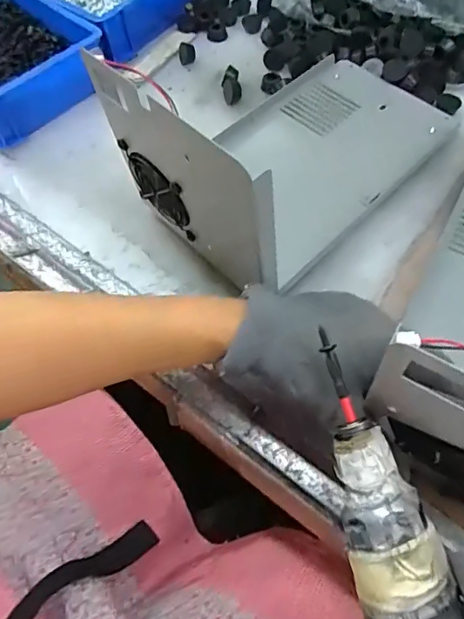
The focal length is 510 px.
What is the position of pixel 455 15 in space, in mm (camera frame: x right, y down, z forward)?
(232, -304, 477)

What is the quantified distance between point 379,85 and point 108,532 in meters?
0.487

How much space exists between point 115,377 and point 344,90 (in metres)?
0.366

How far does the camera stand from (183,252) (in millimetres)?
439

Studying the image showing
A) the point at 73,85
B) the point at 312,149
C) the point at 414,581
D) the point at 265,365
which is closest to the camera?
the point at 414,581

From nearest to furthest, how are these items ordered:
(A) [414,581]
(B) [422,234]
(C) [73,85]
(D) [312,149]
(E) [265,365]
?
(A) [414,581], (E) [265,365], (B) [422,234], (D) [312,149], (C) [73,85]

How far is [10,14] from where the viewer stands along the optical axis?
1.885ft

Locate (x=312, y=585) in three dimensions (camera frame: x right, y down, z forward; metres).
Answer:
(0.063, 0.204, 0.430)

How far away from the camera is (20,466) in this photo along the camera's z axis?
0.488m

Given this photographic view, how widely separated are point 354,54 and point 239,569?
0.499 meters

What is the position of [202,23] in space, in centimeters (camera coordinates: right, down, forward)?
(-3.7, -34.7, 58.0)

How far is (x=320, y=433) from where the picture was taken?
0.359 m

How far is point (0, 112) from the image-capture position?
18.90 inches

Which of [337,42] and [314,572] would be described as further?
[337,42]

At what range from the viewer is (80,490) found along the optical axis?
1.602 feet

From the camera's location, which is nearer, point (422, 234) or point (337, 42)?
point (422, 234)

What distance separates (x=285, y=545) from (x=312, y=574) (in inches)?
1.21

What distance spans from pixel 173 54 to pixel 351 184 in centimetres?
28.2

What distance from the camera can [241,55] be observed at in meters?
0.556

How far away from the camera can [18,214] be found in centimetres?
47.6

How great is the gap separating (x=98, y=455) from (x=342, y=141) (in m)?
0.366

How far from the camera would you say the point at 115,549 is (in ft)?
1.565

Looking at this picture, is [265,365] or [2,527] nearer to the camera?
[265,365]
